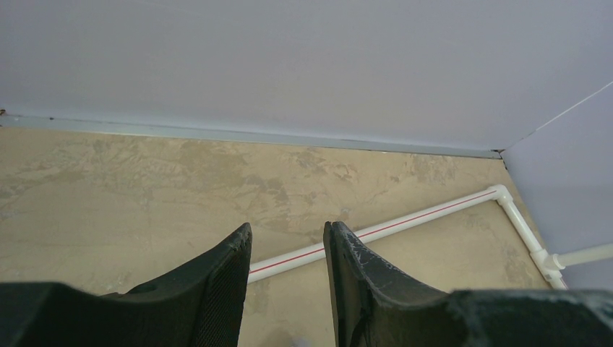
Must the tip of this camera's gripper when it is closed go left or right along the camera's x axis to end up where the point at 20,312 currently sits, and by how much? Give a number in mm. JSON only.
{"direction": "left", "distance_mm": 21}

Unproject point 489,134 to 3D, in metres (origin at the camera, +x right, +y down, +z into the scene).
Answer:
(0.463, -0.110, 0.799)

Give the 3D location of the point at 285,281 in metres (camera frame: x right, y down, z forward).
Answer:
(-0.040, 0.162, 0.480)

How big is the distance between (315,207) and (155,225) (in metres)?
0.261

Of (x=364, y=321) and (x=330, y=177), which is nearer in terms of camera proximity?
(x=364, y=321)

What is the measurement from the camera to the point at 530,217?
0.809 m

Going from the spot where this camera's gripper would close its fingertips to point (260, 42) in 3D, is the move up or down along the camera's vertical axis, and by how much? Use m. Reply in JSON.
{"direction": "up", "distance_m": 0.211}

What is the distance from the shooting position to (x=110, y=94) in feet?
1.521

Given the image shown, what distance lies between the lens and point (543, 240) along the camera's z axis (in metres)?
0.804

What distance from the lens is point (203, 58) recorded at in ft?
1.435

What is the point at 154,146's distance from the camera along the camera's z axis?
19.92 inches

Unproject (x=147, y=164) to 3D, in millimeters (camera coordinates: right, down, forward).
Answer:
(-259, -19, 486)

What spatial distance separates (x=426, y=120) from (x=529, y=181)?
0.407 metres

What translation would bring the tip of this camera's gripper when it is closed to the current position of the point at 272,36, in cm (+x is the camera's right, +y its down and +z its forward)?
(-4.5, -21.7, 27.6)

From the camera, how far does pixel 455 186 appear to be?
2.425 ft

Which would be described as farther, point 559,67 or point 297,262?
point 559,67

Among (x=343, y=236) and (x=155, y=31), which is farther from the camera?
(x=155, y=31)

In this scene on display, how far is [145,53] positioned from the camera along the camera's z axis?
412mm

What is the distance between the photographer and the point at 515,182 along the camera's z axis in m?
0.880

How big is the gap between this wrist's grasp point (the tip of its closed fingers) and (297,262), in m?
0.350

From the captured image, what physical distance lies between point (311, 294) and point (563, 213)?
0.704 m

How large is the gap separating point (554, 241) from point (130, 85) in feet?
3.285

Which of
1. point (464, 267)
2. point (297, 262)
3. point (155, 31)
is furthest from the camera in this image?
point (464, 267)

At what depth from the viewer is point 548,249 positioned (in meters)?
0.790

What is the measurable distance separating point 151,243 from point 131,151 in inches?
6.13

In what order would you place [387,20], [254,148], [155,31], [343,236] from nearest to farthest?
[343,236]
[155,31]
[387,20]
[254,148]

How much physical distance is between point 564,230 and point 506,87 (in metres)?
0.418
